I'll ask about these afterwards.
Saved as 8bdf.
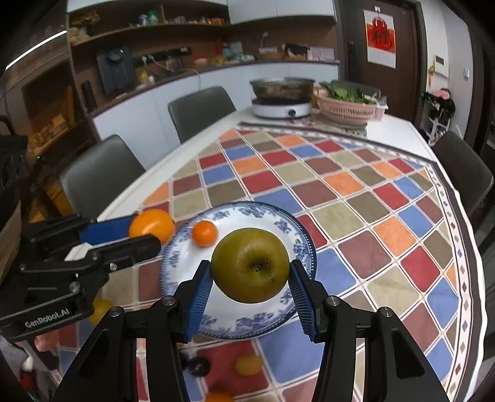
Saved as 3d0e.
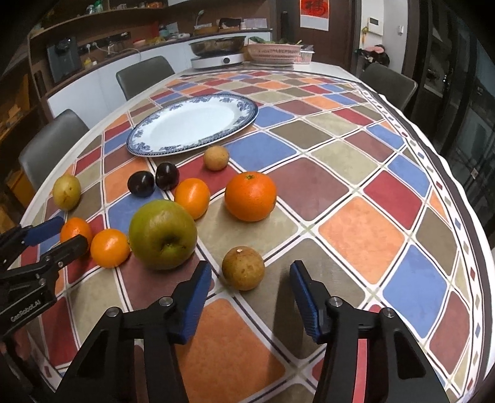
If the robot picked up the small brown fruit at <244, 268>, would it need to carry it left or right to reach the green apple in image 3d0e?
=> left
